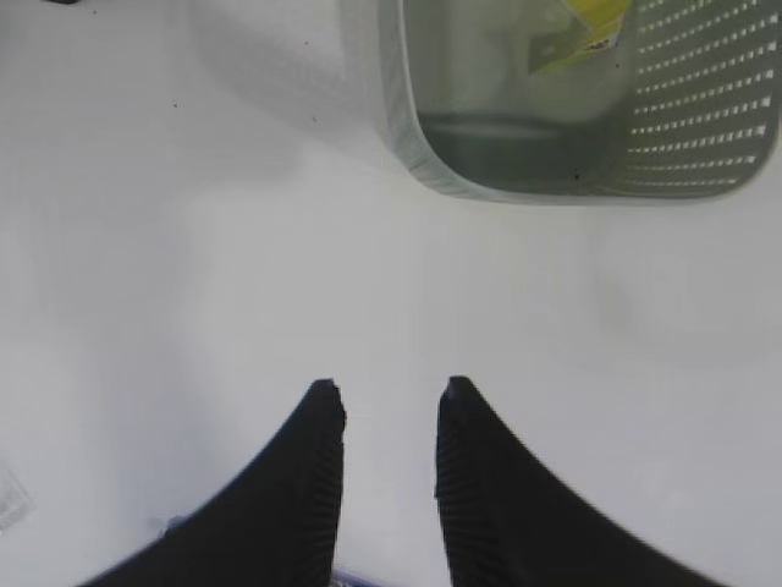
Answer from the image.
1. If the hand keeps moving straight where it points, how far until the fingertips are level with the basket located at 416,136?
11.2 centimeters.
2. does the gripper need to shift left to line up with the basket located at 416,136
No.
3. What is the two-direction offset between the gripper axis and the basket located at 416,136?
Right 1.2 centimeters / up 2.9 centimeters.
